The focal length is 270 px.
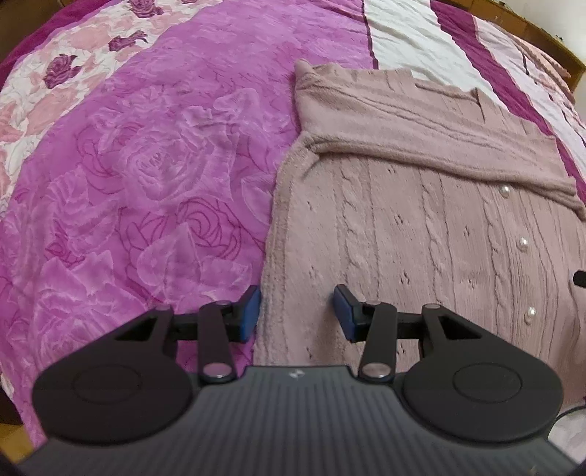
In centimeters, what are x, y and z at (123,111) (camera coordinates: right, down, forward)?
(-20.0, -13.3, 24.7)

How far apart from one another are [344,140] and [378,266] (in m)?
0.107

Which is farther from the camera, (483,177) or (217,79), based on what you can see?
(217,79)

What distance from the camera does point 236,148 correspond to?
0.700ft

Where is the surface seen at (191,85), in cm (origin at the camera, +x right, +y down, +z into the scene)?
(-12.9, -17.2, 28.3)

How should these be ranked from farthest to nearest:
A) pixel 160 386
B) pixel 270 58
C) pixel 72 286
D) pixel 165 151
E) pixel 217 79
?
1. pixel 270 58
2. pixel 217 79
3. pixel 165 151
4. pixel 72 286
5. pixel 160 386

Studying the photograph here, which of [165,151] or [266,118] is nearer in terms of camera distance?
[165,151]

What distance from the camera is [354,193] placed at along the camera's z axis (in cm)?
20.8

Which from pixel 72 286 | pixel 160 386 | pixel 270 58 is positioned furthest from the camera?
pixel 270 58

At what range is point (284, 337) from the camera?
0.473 ft

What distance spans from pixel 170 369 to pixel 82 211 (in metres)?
0.195

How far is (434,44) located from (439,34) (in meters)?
0.131

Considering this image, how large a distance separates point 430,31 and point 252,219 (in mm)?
789

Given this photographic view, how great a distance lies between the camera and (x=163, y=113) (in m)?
0.247

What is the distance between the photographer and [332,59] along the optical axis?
36.6 centimetres

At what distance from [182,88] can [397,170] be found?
0.262 m

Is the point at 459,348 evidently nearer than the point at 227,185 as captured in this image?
Yes

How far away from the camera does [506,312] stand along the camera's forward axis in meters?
0.166

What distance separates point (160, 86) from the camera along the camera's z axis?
28.3 cm

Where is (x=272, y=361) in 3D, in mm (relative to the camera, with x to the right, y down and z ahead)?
(-14, 75, 137)

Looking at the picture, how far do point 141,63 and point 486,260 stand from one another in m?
0.520

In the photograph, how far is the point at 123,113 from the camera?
245 mm

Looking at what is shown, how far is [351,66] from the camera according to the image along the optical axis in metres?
0.357
